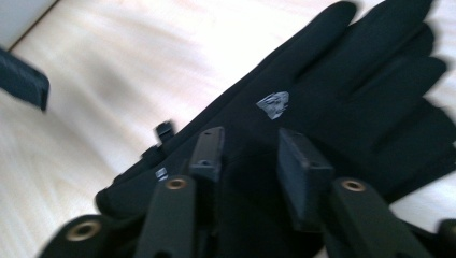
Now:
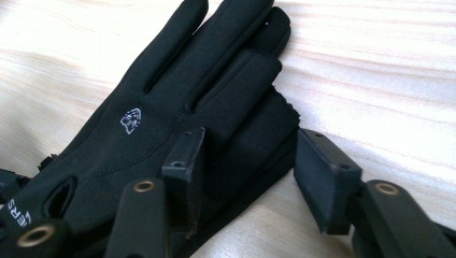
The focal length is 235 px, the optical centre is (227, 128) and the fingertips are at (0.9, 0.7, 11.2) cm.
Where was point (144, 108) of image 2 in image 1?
[293, 93]
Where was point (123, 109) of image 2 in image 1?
[264, 91]
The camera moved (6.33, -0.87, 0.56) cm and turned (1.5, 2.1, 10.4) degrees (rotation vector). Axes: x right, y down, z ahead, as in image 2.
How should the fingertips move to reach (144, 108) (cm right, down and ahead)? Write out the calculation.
Match in image 1: (293, 93)
Lens distortion: small
Corrected for the turn = (293, 93) rotated by (-1.5, -2.1, -10.4) degrees = (277, 89)
Shift in x = 277 - 144 = 133 px
Pixels from centre = 277 - 227 = 50 px
Depth = (focal length · move right - pixels from centre · move ahead) / shift = (235 · 6.33 - 50 · 0.56) / 133 = (1487.55 - 28) / 133 = 1459.55 / 133 = 11.0 cm
Right of the camera = (x - centre x) · depth / focal length = (144 - 227) · 11.0 / 235 = -3.9 cm
Down from the camera = (y - centre y) · depth / focal length = (108 - 128) · 11.0 / 235 = -0.9 cm
From the fingertips = (right, down, depth) - fingertips = (-3.9, -0.9, 11.0) - (0.9, 0.7, 11.2) = (-4.8, -1.6, -0.2) cm
Between the fingers? maybe
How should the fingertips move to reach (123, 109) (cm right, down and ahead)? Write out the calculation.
Match in image 1: (264, 91)
Lens distortion: small
Corrected for the turn = (264, 91) rotated by (-1.5, -2.1, -10.4) degrees = (248, 92)
Shift in x = 248 - 123 = 125 px
Pixels from centre = 248 - 227 = 21 px
Depth = (focal length · move right - pixels from centre · move ahead) / shift = (235 · 6.33 - 21 · 0.56) / 125 = (1487.55 - 11.76) / 125 = 1475.79 / 125 = 11.8 cm
Right of the camera = (x - centre x) · depth / focal length = (123 - 227) · 11.8 / 235 = -5.2 cm
Down from the camera = (y - centre y) · depth / focal length = (109 - 128) · 11.8 / 235 = -1.0 cm
From the fingertips = (right, down, depth) - fingertips = (-5.2, -1.0, 11.8) - (0.9, 0.7, 11.2) = (-6.1, -1.7, 0.6) cm
Between the fingers? no
